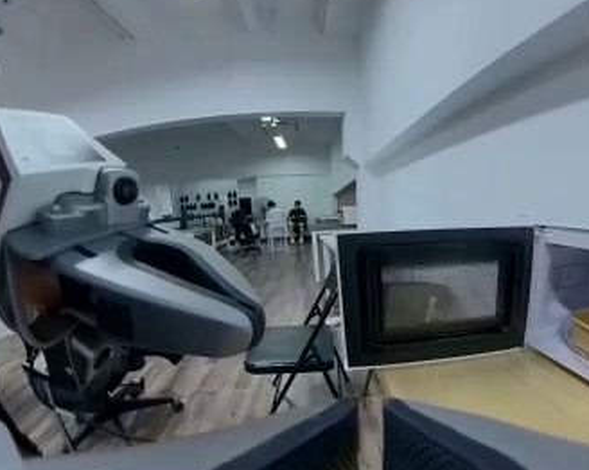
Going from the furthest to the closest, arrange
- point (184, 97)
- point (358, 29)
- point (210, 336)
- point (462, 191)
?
point (184, 97)
point (358, 29)
point (462, 191)
point (210, 336)

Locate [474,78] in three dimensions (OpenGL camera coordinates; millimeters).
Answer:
(616, 605, -788)

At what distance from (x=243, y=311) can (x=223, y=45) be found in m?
4.139

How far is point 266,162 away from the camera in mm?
5145

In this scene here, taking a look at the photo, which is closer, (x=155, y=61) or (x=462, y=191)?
(x=462, y=191)

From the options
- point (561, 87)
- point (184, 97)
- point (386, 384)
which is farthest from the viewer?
point (184, 97)

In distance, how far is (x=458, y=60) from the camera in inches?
34.46

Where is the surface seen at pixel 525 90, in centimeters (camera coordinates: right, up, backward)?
(76.0, 54.7, -68.1)

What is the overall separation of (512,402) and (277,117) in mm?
3865

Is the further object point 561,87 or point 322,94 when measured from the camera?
point 322,94

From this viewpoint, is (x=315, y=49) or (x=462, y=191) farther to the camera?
(x=315, y=49)

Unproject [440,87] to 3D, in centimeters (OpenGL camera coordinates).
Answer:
(62.8, 70.8, -106.1)

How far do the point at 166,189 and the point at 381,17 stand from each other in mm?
4587

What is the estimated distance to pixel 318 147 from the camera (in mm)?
5030

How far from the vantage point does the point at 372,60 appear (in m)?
2.465

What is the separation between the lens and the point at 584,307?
360 millimetres

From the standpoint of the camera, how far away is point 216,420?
1297mm

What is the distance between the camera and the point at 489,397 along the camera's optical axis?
11.43 inches

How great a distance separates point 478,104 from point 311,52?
9.543 ft

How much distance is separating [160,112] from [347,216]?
292.2 cm

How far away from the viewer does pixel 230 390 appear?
157.6 centimetres

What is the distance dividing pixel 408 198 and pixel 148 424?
7.689ft

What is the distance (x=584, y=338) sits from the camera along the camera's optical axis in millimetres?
246
